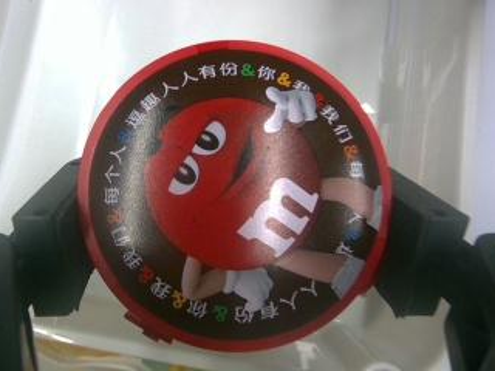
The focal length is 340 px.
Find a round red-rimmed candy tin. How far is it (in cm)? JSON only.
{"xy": [234, 178], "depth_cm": 6.6}
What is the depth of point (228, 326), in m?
0.066
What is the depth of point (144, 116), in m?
0.068
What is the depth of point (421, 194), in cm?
7.9
